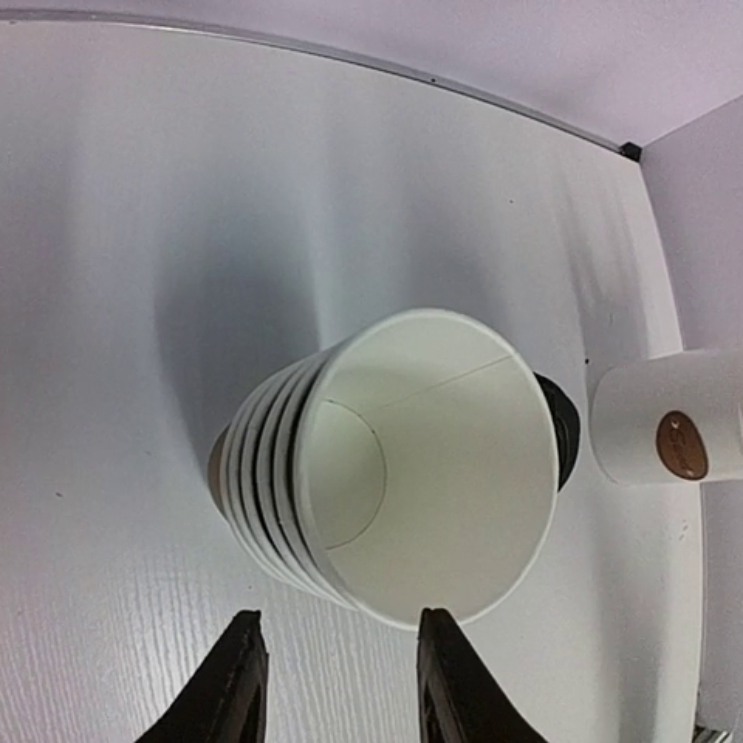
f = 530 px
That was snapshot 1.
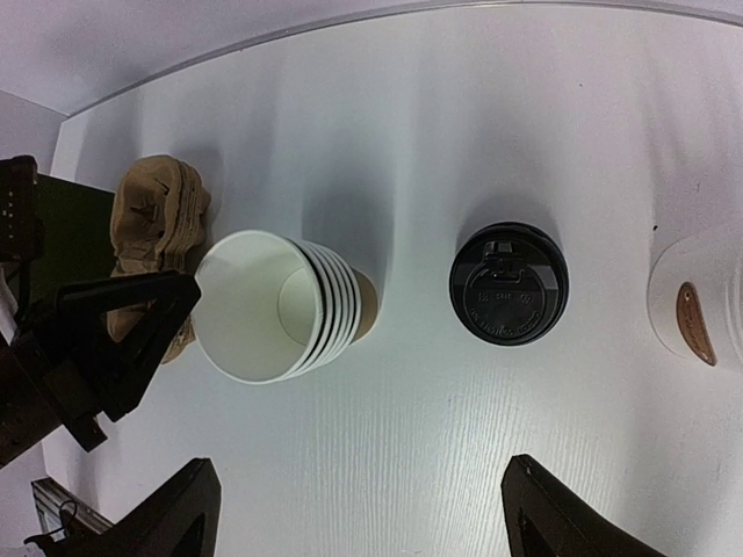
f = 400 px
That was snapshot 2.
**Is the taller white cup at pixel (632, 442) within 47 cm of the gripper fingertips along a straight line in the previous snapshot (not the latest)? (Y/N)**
Y.

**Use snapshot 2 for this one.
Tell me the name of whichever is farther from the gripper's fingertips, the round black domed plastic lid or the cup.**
round black domed plastic lid

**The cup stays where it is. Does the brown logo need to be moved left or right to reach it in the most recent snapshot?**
left

